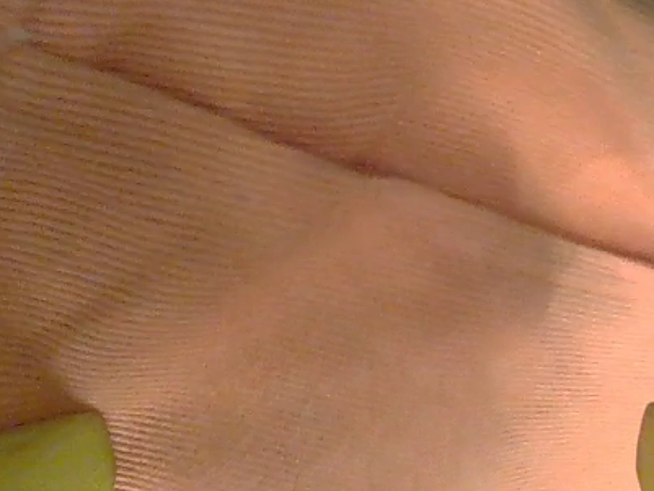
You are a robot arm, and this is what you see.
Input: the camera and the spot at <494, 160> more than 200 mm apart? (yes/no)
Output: No
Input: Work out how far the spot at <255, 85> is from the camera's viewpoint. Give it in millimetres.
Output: About 86 mm
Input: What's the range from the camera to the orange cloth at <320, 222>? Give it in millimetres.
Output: About 97 mm
